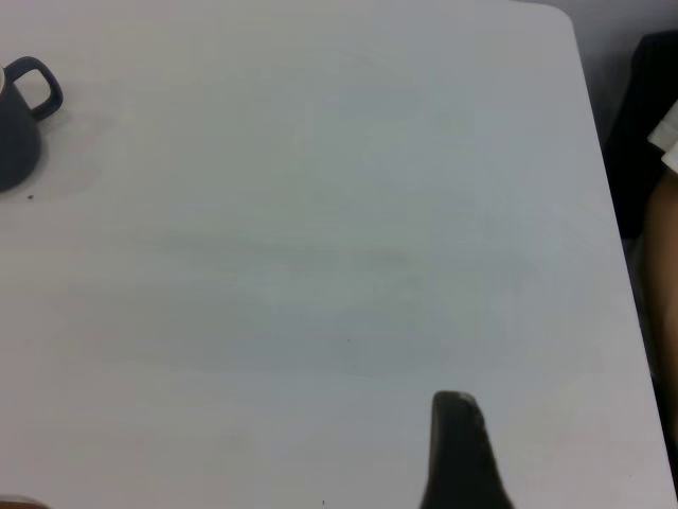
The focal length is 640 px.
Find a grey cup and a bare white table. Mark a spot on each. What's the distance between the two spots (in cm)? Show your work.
Grey cup: at (16, 127), depth ≈ 51.8 cm
Bare white table: at (318, 266), depth ≈ 53.2 cm
Difference in the image plane ≈ 26.4 cm
Depth difference = 53.2 - 51.8 = 1.4 cm
Straight-line distance = √(difference in the image plane² + depth difference²) = √(26.4² + 1.4²) = 26.4 cm
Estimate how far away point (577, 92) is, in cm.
65.5
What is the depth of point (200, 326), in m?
0.50
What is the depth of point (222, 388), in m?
0.47
